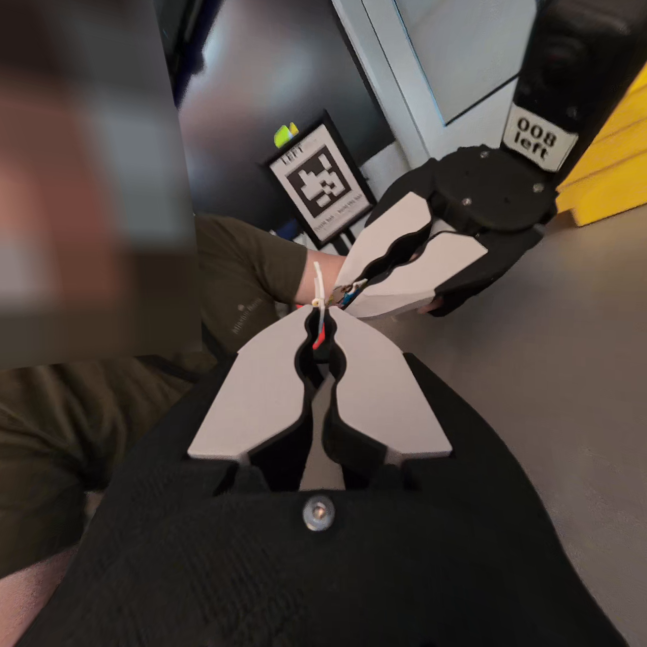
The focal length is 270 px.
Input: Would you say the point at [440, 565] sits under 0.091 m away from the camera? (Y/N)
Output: Y
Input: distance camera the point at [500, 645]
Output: 3.7 cm
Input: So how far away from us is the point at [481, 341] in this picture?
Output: 24.3 cm
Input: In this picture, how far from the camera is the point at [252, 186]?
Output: 166.4 cm
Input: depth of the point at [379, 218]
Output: 17.7 cm
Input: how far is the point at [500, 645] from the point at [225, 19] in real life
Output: 188.6 cm
